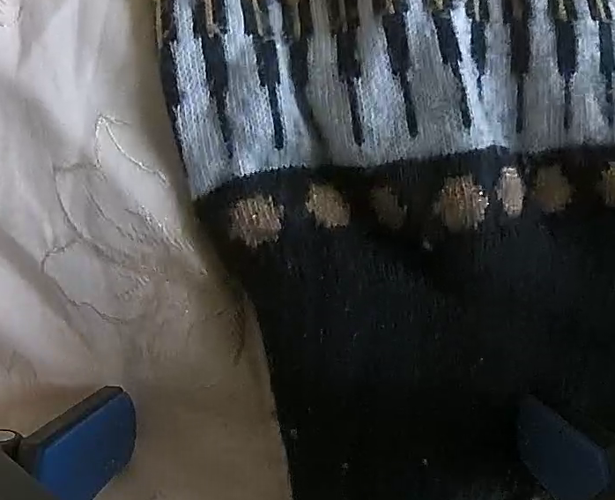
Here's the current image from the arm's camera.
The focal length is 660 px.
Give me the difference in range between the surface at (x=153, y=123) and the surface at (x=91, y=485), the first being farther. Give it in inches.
1.2 in
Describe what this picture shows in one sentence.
A dark knitted garment with a grey-and-black pattern and a row of tan dots lies on pale fabric, with the blue-padded tips of a gripper at the bottom of the view.
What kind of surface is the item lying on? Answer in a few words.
Pale fabric with a floral design
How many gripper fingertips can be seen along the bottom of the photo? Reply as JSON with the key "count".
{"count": 2}
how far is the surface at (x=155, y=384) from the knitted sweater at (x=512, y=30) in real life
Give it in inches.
4.4 in
